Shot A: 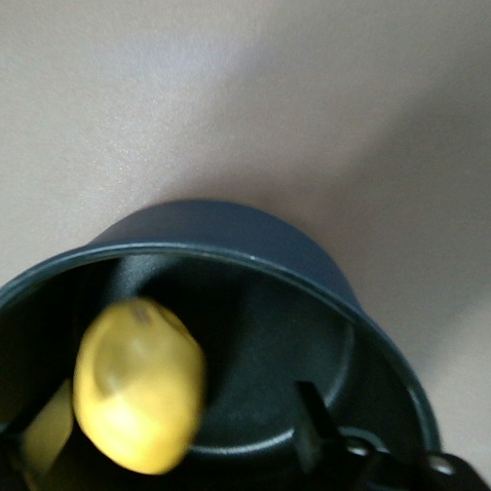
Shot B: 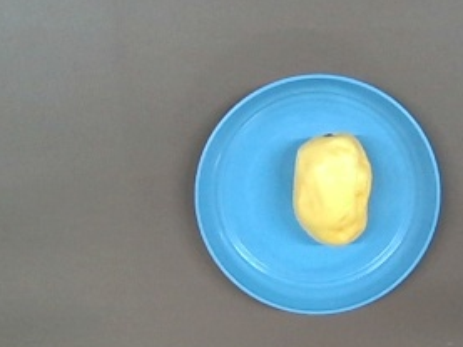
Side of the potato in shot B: right.
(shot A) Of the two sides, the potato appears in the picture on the left.
